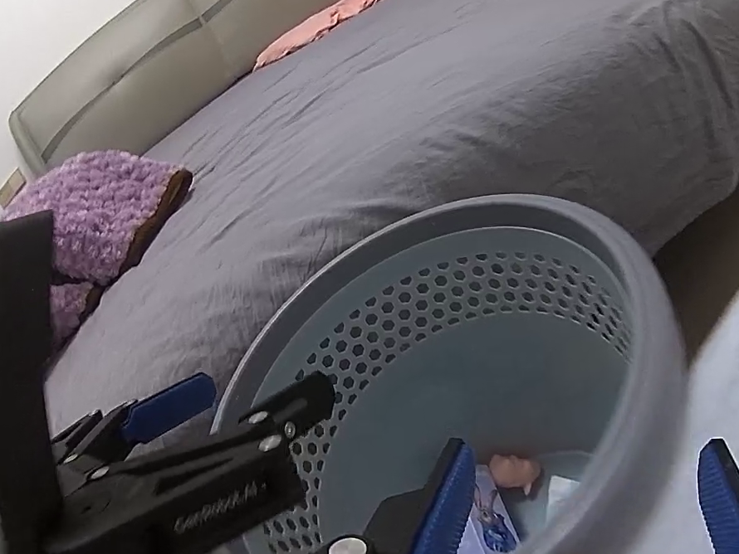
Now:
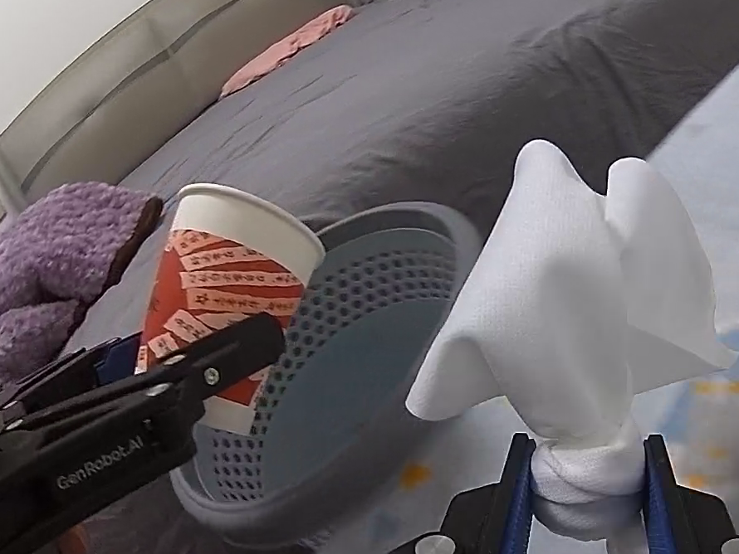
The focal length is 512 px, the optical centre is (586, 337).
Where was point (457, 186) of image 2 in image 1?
[549, 175]
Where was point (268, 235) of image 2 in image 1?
moved
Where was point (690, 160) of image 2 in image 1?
out of view
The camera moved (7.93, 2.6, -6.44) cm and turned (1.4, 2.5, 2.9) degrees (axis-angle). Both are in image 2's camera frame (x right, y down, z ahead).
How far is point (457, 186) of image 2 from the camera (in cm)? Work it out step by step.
In image 1: (549, 175)
Lens distortion: too large to triangulate
Estimated depth ≈ 52.5 cm
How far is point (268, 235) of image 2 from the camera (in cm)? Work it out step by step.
In image 1: it moved, so can't triangulate
Estimated depth ≈ 15.1 cm
